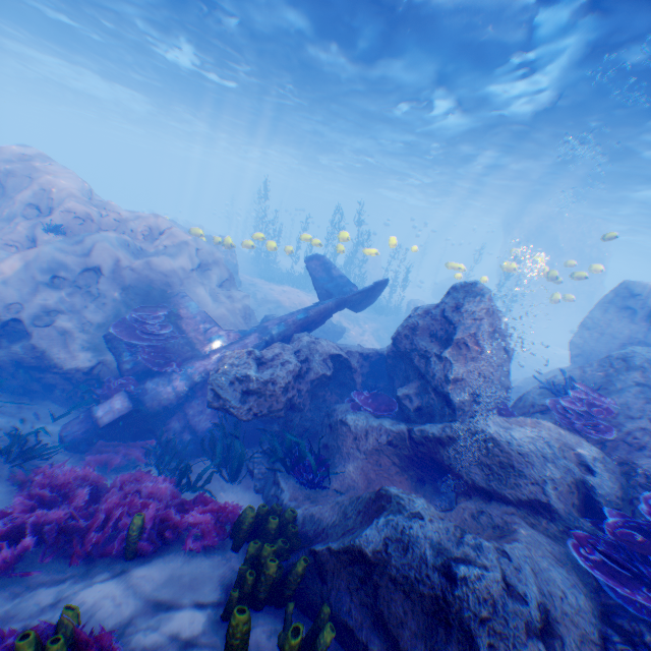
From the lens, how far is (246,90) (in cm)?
2141

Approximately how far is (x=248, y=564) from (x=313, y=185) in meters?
67.9

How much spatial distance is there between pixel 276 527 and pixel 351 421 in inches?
118

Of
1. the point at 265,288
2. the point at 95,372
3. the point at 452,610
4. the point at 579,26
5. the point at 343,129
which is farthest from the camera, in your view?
the point at 343,129

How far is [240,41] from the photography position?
50.1 ft

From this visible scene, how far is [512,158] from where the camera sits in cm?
2148

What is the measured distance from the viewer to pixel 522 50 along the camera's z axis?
1106cm

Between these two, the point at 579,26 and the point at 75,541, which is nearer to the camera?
the point at 75,541

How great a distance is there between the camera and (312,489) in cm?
630

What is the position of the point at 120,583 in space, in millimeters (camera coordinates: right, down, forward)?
(-2414, 3037, 3834)

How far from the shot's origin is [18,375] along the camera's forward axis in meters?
9.01

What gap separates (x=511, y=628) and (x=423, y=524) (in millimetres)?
1026

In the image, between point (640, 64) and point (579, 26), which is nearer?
point (579, 26)

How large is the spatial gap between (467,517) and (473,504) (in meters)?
0.24

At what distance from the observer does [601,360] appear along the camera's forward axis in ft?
25.1

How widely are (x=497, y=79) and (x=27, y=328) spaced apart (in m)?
18.5

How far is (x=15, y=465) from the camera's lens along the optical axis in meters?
6.34

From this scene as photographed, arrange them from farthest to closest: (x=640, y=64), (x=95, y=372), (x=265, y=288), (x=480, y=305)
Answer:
1. (x=265, y=288)
2. (x=640, y=64)
3. (x=95, y=372)
4. (x=480, y=305)

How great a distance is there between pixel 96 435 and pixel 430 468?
7727 millimetres

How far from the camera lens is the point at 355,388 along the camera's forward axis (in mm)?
8914

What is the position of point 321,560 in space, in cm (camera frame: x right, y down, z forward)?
(-4, 278, 385)

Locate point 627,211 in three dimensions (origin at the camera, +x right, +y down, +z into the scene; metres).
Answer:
(24.93, -9.46, 26.91)
